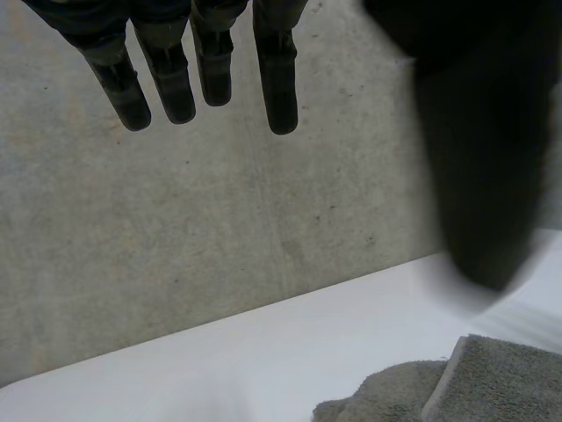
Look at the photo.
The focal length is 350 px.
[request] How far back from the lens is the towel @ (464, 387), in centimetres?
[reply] I'd say 30.8 centimetres.
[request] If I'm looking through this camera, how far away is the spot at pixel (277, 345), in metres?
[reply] Approximately 0.587 metres.
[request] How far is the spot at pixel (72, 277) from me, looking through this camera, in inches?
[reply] Roughly 24.2 inches.
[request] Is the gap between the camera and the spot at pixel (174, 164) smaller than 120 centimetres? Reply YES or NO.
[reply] YES
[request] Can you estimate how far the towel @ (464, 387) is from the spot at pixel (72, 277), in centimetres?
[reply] approx 62.4 centimetres
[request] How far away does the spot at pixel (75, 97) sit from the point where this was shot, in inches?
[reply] Somewhere near 22.9 inches.
